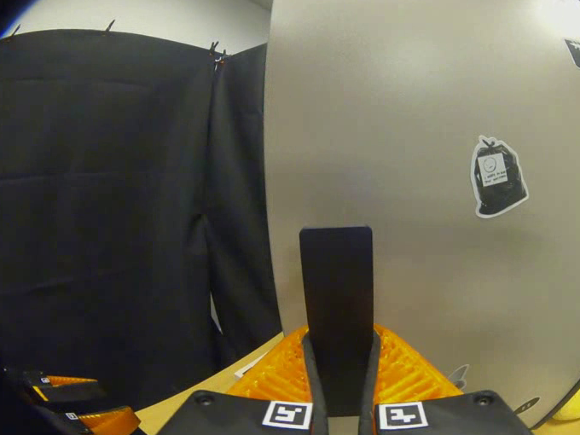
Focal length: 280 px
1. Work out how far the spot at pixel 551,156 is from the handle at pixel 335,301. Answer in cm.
15.4 cm
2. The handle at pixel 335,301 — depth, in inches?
4.3 in
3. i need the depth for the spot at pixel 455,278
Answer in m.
0.124 m
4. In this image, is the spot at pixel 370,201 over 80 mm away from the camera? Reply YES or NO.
YES
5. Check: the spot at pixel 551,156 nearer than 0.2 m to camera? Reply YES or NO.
YES
